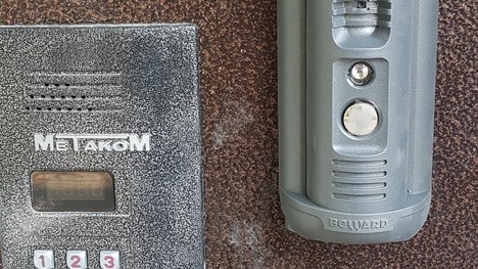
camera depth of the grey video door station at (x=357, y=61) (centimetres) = 46.0
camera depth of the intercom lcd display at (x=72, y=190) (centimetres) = 51.4
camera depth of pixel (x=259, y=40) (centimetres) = 50.1
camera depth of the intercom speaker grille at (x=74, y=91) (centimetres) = 50.4
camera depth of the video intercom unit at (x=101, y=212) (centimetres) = 51.4
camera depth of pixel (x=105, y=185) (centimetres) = 51.2
